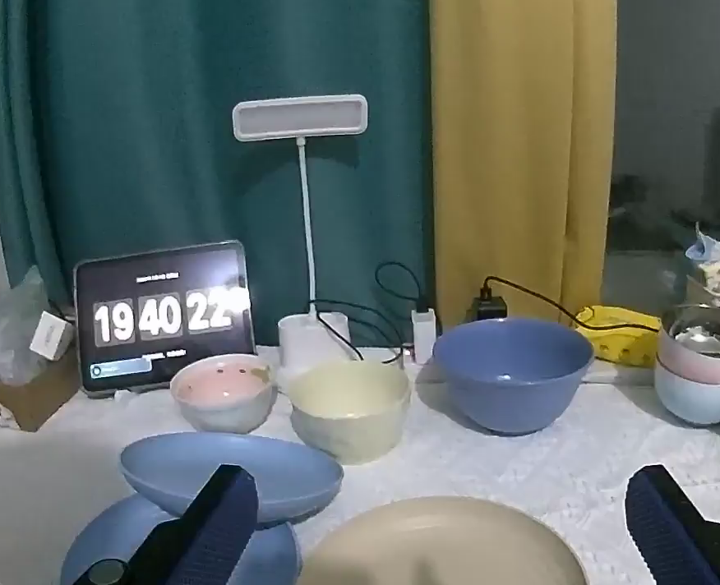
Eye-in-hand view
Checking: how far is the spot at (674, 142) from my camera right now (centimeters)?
roughly 79.0 cm
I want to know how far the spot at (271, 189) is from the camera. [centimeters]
roughly 64.1 cm
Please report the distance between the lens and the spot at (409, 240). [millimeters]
roughly 679 mm
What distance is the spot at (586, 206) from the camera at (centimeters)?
roughly 57.3 cm
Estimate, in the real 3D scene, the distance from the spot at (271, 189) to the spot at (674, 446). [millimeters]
roughly 559 mm
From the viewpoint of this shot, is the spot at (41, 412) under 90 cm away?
yep
